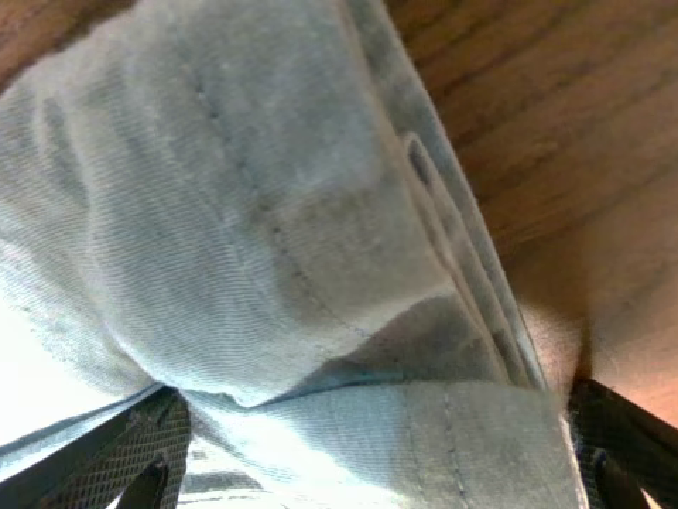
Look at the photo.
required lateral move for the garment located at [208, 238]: Left
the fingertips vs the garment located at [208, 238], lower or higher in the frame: Lower
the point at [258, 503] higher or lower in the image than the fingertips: Lower
